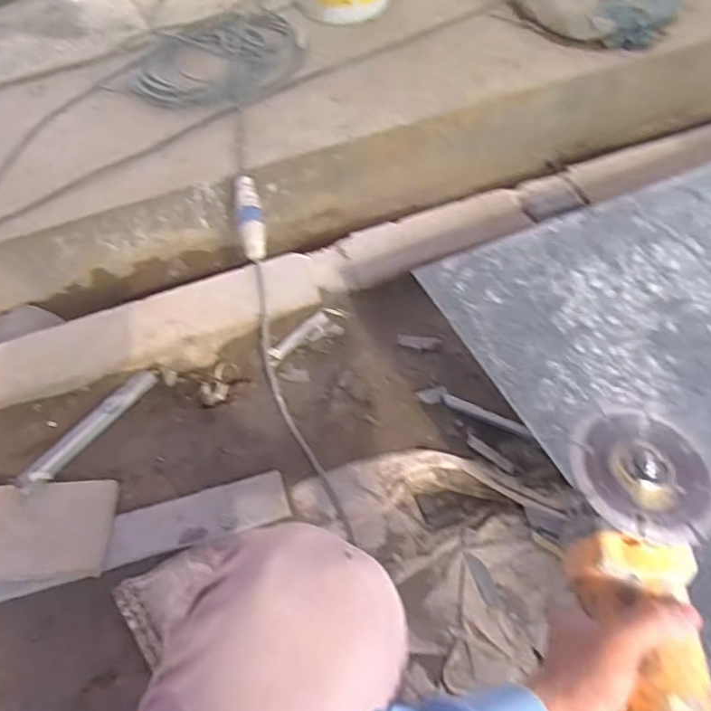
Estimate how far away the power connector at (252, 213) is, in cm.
119.7
